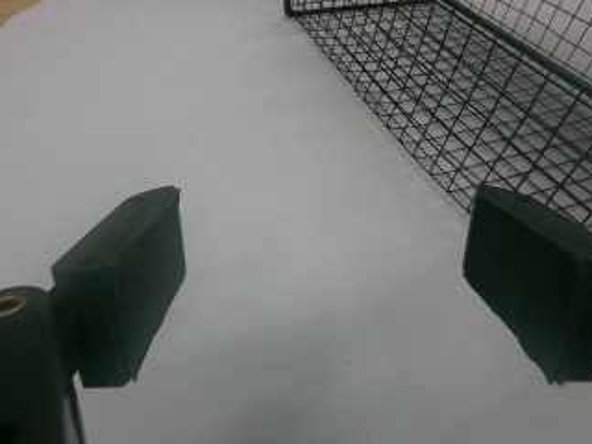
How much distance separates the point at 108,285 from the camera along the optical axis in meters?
0.069

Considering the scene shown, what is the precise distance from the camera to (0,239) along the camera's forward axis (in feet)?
0.544

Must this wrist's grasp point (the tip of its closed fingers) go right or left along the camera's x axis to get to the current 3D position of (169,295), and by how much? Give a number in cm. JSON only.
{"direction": "left", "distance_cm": 3.6}

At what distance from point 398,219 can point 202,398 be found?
11.4cm

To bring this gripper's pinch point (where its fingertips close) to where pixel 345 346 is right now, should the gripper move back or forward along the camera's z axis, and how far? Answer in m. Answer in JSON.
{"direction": "forward", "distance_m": 0.036}

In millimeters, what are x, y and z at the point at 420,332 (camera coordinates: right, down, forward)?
(47, 41, 149)

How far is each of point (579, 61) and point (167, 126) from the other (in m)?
0.310

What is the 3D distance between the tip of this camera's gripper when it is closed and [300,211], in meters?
0.079

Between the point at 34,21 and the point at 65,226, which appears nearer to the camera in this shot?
the point at 65,226

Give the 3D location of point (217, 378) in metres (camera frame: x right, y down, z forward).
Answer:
(-0.026, 0.052, 0.133)

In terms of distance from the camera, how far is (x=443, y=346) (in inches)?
5.73

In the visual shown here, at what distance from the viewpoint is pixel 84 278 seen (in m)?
0.068

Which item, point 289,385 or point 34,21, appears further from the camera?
point 34,21

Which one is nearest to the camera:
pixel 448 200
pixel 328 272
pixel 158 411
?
pixel 158 411

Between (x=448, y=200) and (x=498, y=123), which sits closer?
(x=448, y=200)

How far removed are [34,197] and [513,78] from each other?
304 mm

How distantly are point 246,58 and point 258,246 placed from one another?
0.553ft

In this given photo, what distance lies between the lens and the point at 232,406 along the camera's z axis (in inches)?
5.03

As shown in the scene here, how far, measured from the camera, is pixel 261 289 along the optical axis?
0.157 metres

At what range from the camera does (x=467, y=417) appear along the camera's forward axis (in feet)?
0.424

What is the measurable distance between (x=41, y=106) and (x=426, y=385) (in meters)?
0.245

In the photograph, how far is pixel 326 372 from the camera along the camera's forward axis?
0.448 ft

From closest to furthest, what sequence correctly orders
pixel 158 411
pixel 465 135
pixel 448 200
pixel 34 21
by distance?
pixel 158 411 → pixel 448 200 → pixel 465 135 → pixel 34 21

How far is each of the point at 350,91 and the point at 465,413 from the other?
0.199m

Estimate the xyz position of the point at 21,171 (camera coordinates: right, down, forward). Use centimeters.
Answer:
(-13.2, -2.4, 19.3)

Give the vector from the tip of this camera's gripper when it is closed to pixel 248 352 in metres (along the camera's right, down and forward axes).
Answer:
(-0.022, 0.050, 0.032)

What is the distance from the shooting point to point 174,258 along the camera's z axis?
0.100 metres
